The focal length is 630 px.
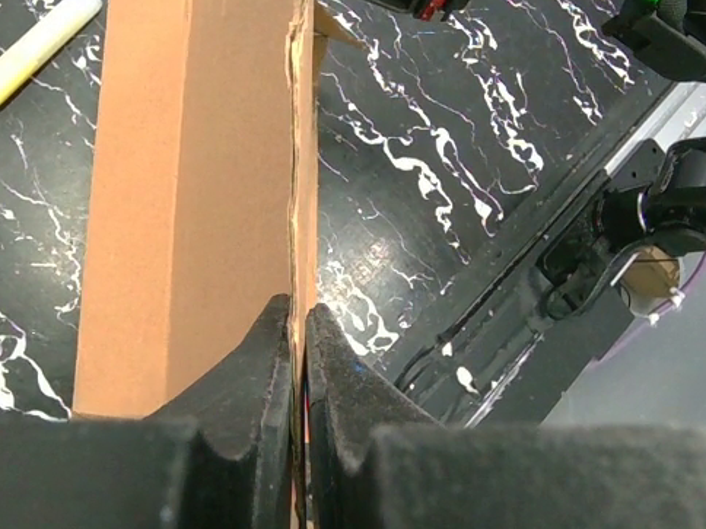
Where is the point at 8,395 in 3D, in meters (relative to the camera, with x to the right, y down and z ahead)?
(-0.247, 0.094, 0.438)

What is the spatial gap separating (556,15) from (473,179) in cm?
21.1

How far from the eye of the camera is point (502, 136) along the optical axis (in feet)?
2.018

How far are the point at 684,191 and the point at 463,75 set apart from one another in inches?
8.64

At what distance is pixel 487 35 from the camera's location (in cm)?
61.9

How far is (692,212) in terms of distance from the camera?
1.704 feet

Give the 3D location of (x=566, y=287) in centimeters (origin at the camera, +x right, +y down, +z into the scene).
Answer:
(20.1, 2.1, 61.3)

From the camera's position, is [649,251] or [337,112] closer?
[337,112]

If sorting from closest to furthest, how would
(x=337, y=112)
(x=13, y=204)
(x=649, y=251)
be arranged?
(x=13, y=204) < (x=337, y=112) < (x=649, y=251)

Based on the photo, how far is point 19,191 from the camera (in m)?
0.451

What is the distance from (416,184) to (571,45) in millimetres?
242

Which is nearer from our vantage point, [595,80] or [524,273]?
[524,273]

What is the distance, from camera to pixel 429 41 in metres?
0.594

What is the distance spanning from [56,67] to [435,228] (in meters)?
0.346

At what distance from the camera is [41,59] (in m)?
0.453

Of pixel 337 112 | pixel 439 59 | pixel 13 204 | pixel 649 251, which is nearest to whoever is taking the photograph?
pixel 13 204

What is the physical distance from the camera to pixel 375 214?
559mm

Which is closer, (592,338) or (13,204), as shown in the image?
(13,204)

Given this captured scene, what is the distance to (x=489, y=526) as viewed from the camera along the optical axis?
1.23 inches

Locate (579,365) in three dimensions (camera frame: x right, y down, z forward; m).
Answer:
(0.216, 0.095, 0.623)

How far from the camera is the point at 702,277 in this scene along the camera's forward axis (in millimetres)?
694

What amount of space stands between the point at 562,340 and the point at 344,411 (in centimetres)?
57.4

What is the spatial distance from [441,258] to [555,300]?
0.408 feet
